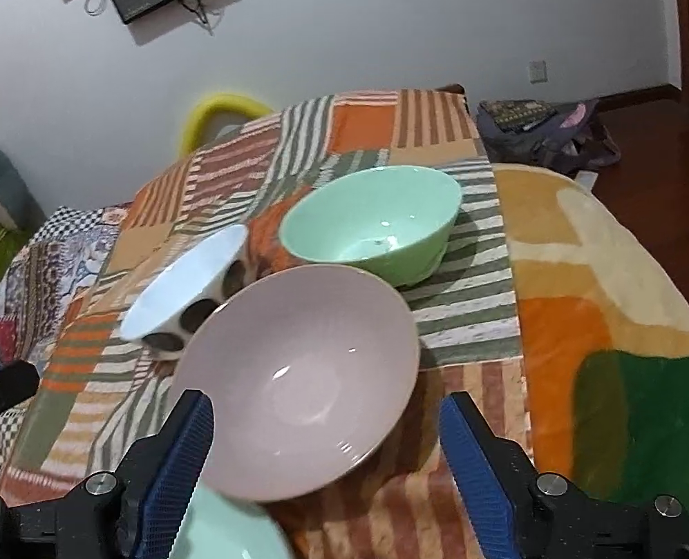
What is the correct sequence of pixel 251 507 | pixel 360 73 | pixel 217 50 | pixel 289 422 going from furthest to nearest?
1. pixel 360 73
2. pixel 217 50
3. pixel 289 422
4. pixel 251 507

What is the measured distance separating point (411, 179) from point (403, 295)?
109 millimetres

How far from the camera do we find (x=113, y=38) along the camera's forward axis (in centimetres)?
118.2

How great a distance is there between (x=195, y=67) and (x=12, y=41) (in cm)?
78.3

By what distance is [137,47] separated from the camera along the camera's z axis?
4.022 feet

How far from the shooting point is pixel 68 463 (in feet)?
1.00

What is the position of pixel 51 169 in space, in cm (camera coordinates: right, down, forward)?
(-119.5, -47.0, 141.7)

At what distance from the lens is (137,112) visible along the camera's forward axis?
137.2 centimetres

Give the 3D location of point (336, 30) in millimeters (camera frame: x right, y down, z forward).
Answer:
(-19, -876, 1316)

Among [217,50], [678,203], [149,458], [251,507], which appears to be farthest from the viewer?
[217,50]

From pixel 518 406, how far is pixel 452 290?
0.10 metres

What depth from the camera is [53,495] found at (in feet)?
0.94

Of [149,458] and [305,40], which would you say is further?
[305,40]

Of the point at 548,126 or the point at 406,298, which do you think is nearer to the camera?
the point at 406,298

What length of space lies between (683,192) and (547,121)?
1.823 feet

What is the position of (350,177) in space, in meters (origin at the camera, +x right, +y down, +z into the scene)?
(0.005, -0.093, 0.380)

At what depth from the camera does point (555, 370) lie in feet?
0.73

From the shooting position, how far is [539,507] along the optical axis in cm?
7.1

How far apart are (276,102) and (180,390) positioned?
4.624 feet

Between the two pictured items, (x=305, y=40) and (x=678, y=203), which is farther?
(x=305, y=40)

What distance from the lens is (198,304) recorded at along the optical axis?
0.29m

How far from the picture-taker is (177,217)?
736 millimetres

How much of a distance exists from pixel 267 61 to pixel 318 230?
4.118 ft
